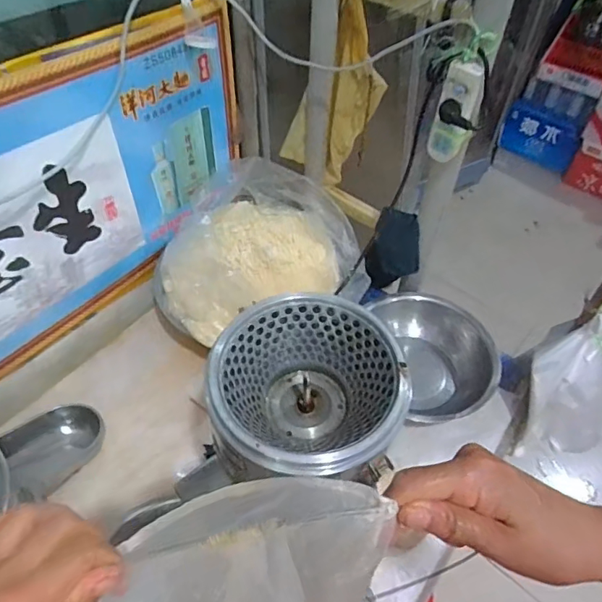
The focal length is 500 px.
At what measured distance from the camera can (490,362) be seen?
1.039 meters

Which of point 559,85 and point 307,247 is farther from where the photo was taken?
point 559,85

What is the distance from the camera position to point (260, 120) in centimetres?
116.7

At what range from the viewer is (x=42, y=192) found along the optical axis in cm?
86.8

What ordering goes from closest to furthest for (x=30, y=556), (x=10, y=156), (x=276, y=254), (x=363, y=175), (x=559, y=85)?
(x=30, y=556) < (x=10, y=156) < (x=276, y=254) < (x=363, y=175) < (x=559, y=85)

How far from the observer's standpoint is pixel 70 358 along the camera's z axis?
42.57 inches

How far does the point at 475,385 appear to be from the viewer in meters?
1.031

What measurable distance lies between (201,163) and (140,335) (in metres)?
0.412

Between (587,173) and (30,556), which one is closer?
(30,556)

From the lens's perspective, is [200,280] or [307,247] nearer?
[200,280]

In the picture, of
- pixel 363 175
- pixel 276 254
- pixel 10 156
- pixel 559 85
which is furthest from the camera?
pixel 559 85

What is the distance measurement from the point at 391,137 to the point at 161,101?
2.397ft

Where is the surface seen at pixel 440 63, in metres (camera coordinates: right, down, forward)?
(0.228, -0.390, 0.820)

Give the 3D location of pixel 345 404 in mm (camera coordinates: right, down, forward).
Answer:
(59, 138, 666)

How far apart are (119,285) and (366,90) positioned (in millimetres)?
683

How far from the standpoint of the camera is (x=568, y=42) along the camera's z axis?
214.5 centimetres

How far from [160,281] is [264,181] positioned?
0.333 m

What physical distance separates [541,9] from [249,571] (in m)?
2.298

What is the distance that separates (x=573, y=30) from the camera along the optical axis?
2126 mm

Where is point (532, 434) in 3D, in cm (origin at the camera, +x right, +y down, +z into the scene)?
(46.8, 27.0, 101.4)

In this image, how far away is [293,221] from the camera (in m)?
1.155

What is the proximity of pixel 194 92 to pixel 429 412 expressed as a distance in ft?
2.637

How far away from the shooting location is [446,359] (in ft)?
3.533
